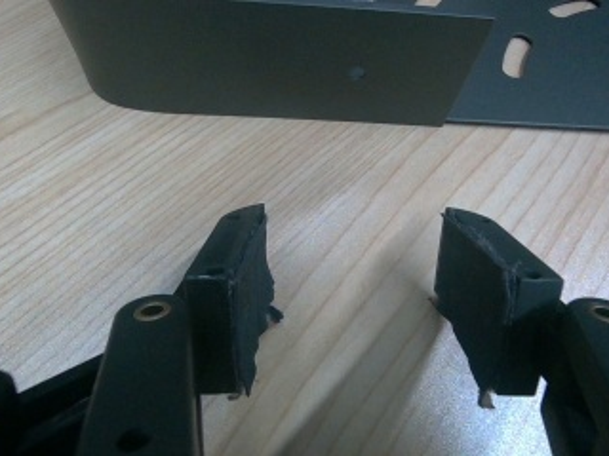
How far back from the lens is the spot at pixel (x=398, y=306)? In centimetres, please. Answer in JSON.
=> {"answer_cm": 10.8}
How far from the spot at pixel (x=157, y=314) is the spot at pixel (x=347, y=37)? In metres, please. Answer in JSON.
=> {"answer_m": 0.084}
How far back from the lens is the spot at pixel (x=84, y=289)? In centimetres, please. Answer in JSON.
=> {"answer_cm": 10.6}
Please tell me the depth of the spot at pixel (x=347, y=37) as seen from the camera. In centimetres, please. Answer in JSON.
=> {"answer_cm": 10.8}
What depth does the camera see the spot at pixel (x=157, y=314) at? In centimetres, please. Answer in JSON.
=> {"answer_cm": 6.8}
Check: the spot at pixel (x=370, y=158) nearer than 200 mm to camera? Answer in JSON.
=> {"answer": true}
